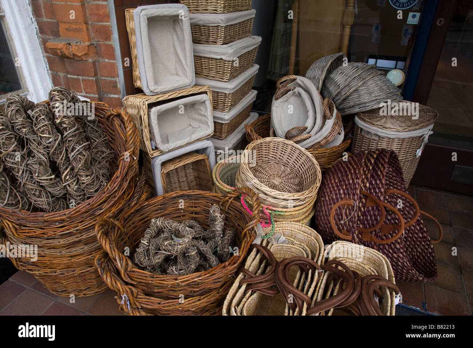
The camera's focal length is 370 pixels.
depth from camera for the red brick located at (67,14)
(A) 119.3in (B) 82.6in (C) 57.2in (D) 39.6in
(B) 82.6in

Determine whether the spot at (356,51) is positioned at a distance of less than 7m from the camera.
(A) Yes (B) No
(A) Yes

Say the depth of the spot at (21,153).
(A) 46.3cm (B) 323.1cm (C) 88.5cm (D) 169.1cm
(D) 169.1cm

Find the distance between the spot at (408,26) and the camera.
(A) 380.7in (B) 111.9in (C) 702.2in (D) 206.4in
(B) 111.9in

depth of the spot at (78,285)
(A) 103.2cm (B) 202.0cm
(B) 202.0cm

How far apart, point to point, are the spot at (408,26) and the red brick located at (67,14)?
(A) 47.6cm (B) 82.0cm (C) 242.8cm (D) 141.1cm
(C) 242.8cm

